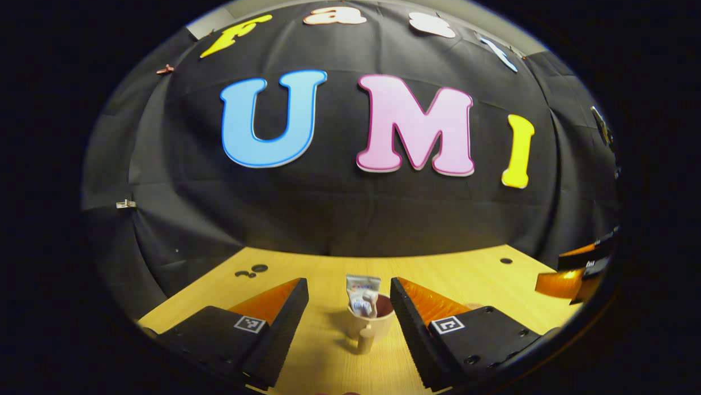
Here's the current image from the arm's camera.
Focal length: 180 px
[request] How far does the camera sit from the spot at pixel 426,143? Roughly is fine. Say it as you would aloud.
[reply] Forty-four centimetres.
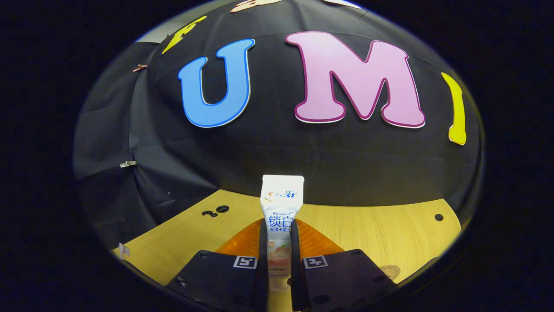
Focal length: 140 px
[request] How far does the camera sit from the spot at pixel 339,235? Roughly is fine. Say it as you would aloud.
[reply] Thirty centimetres.
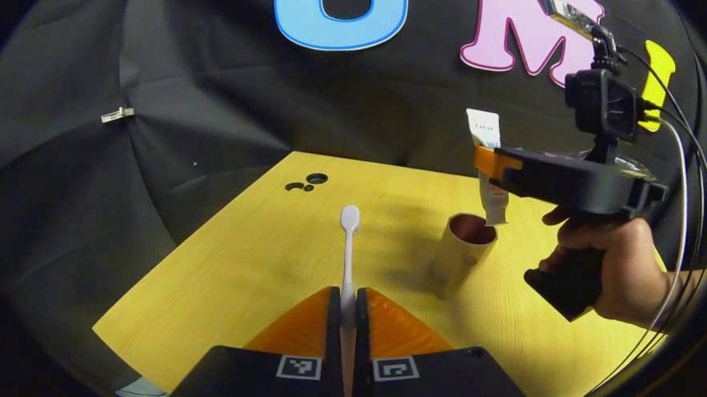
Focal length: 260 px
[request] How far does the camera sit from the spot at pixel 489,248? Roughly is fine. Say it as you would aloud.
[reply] Twenty-nine centimetres.
